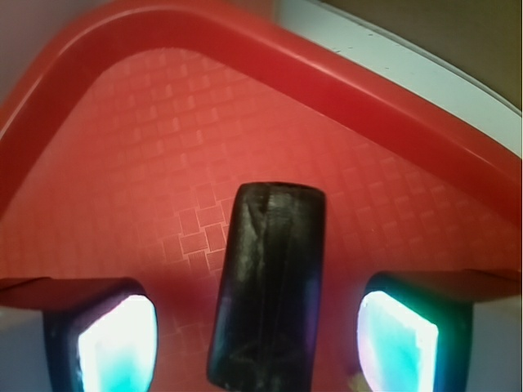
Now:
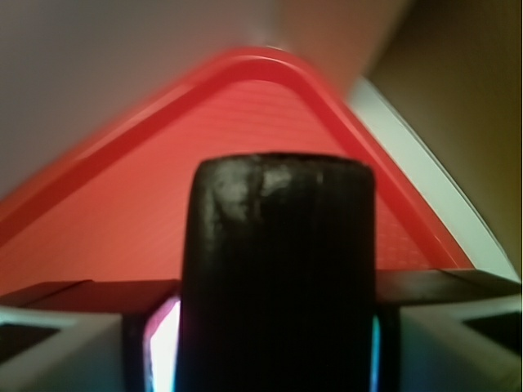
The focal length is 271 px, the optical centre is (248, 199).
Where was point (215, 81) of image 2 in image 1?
[57, 85]
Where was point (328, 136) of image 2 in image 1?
[276, 93]
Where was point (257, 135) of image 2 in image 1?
[162, 141]
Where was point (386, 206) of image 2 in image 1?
[415, 162]
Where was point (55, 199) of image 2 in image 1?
out of view
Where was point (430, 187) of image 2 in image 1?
[460, 105]
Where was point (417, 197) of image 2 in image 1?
[466, 126]
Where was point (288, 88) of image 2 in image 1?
[181, 47]
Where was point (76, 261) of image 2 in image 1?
out of view
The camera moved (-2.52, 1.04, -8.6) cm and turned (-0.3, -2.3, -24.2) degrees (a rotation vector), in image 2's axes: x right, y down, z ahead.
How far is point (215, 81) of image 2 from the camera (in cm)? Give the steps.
In image 1: (57, 85)
Lens distortion: too large to triangulate
Depth by eye ~ 19.5 cm
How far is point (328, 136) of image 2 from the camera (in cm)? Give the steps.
In image 1: (276, 93)
Lens distortion: small
Without the rotation = (276, 93) rotated by (0.3, 2.3, 24.2) degrees = (329, 114)
Disparity in y = 114 - 136 = -22 px
Pixels from centre = 114 - 199 = -85 px
Depth = (focal length * move down - pixels from centre * move ahead) / disparity = (271 * 1.04 - (-85) * (-8.6)) / (-22) = (281.84 - 731) / (-22) = -449.16 / (-22) = 20.4 cm
